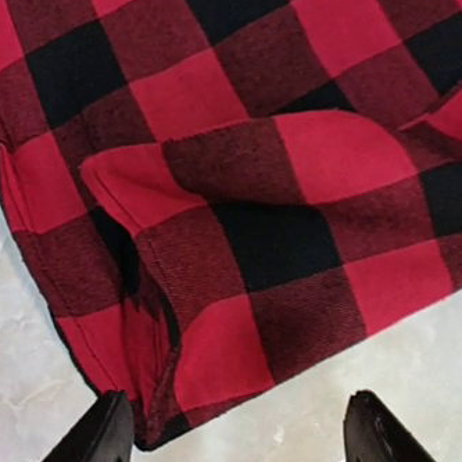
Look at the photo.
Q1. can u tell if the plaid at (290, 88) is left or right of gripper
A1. right

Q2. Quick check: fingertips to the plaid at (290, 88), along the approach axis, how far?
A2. Roughly 13.3 cm ahead of the tips.

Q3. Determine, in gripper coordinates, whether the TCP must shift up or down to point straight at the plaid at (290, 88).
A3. Shift up.

